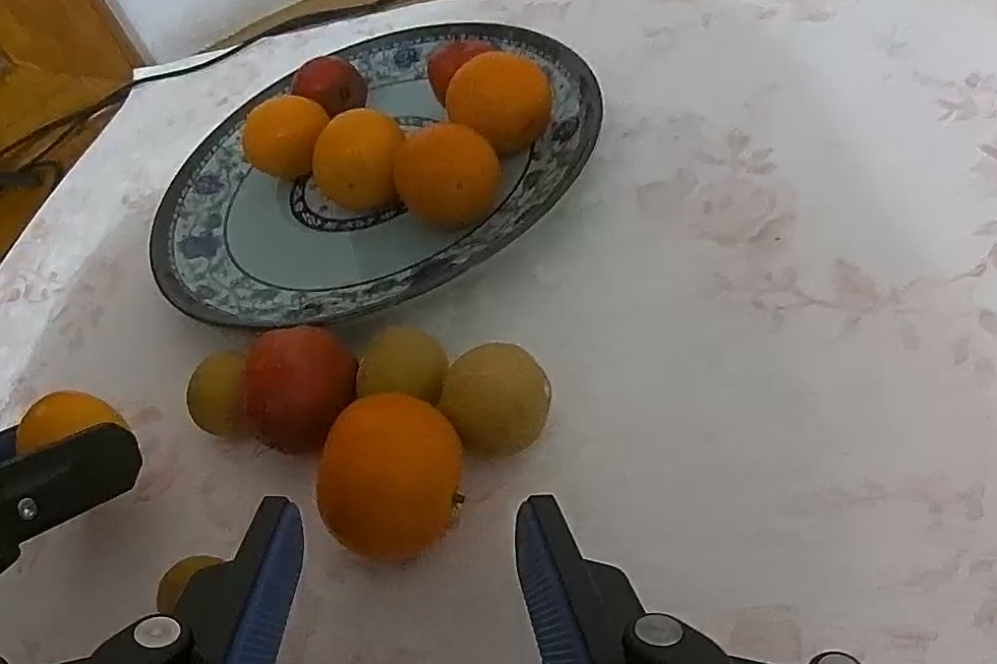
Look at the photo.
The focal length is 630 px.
If a crop box centered on the red fruit at (300,372) were slid until it was centered on the orange at (499,93), would it slide left or right?

right

Were the orange at (499,93) and the red apple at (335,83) swapped, would the camera then see the orange at (499,93) to the left or right of the red apple?

left

If one arm comes in from the left edge of the photo and another from the right, which arm is farther from the red apple, left or right?

right

